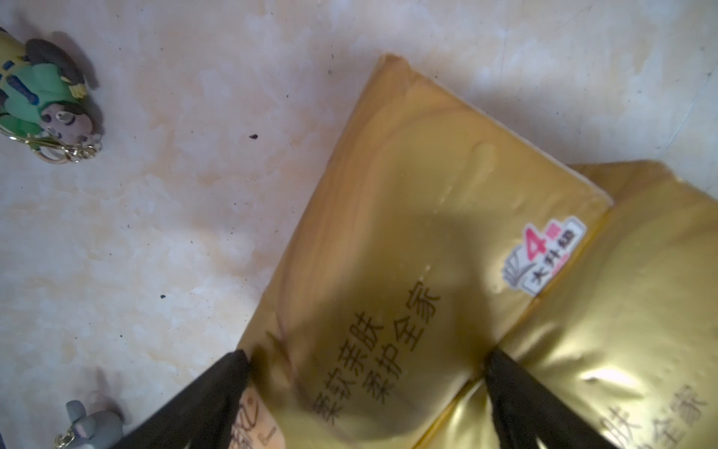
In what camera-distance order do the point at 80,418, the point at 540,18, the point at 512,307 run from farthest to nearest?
the point at 80,418
the point at 540,18
the point at 512,307

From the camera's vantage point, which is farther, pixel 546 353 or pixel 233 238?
pixel 233 238

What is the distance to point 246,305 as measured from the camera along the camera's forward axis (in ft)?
0.571

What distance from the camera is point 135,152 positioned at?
0.160m

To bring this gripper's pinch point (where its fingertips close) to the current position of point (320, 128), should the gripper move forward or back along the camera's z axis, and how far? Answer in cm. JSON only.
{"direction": "forward", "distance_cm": 5.0}

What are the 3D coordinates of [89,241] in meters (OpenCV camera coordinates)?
(-0.192, 0.013, 0.177)

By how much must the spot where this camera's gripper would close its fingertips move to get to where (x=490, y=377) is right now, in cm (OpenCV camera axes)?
(4.5, 0.1, -0.7)

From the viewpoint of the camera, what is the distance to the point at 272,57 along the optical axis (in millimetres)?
140

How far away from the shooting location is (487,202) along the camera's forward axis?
8.1 centimetres

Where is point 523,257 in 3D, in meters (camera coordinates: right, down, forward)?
(0.052, 0.011, 0.081)

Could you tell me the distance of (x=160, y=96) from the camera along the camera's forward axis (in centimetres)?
15.1

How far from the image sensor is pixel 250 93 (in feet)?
0.476

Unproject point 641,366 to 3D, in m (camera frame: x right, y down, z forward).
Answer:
(0.092, 0.045, 0.082)

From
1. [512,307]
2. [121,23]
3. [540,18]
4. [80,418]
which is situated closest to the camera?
[512,307]

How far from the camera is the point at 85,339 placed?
0.639ft

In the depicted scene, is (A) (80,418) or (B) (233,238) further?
(A) (80,418)

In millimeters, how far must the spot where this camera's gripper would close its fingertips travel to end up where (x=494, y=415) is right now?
49

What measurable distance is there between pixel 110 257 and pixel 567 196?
0.865 feet

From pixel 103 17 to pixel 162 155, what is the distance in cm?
7.6

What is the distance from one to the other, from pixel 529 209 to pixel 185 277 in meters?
0.204

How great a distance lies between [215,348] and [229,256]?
0.227 feet

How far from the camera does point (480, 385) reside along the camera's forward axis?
0.298 feet

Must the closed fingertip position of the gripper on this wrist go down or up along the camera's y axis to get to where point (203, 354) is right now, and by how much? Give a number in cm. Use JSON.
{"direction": "down", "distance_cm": 4.2}

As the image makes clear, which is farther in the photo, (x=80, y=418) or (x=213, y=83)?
(x=80, y=418)

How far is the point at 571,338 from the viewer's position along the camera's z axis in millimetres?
84

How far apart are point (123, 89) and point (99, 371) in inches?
8.01

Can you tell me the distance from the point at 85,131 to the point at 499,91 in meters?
0.238
